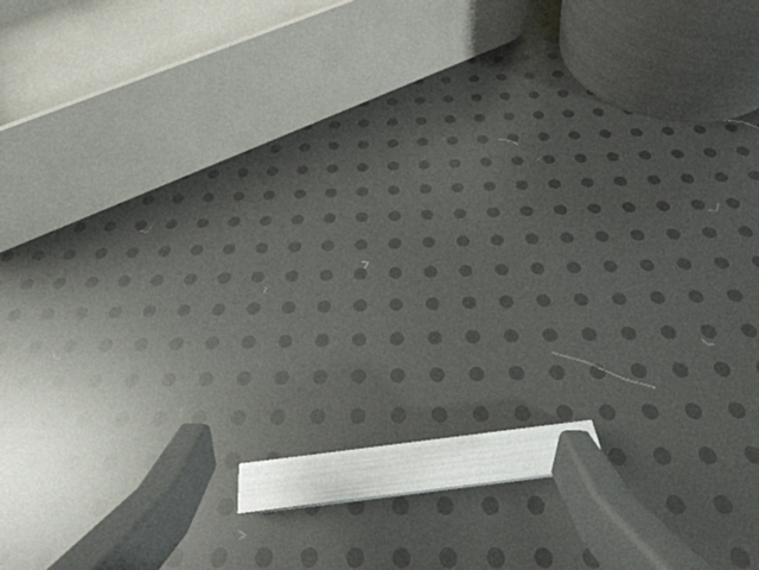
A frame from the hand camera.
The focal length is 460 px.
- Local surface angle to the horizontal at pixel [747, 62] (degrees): 81°
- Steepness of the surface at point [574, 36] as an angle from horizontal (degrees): 79°
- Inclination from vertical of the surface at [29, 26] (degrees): 90°
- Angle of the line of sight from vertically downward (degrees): 28°
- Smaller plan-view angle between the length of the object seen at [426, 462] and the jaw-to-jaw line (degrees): 7°
